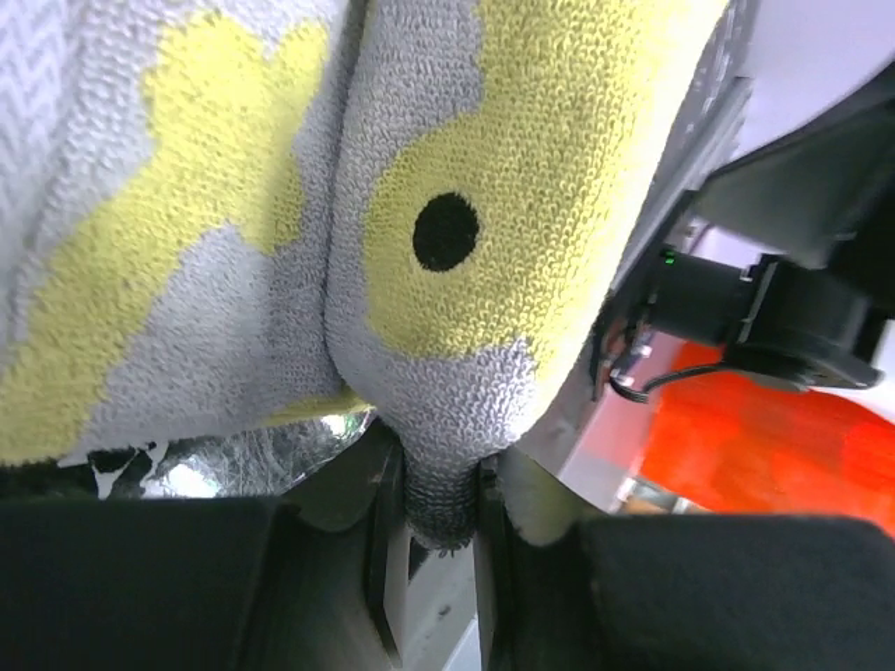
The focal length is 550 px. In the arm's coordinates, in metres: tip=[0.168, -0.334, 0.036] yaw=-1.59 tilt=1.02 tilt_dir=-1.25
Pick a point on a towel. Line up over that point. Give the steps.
Towel: pixel (284, 210)
Spot straight below the gripper: (397, 391)
Offset right in the picture ≈ -0.029 m
Offset up in the picture ≈ 0.061 m
Picture right, in the arm's axes = (cos(yaw), sin(yaw)) = (cos(-1.59), sin(-1.59)) = (-0.019, -1.000)
Picture up, in the arm's axes = (-sin(yaw), cos(yaw)) = (1.000, -0.019)
Move = offset right * picture right + offset up * picture up = -0.029 * (-0.019, -1.000) + 0.061 * (1.000, -0.019) = (0.062, 0.028) m
Target = tip + move = (0.168, -0.334) + (0.062, 0.028) = (0.230, -0.306) m
Length of the move = sqrt(0.062^2 + 0.028^2) = 0.068 m
Lined up to begin with (within 0.02 m)? 0.068 >= 0.02, so no
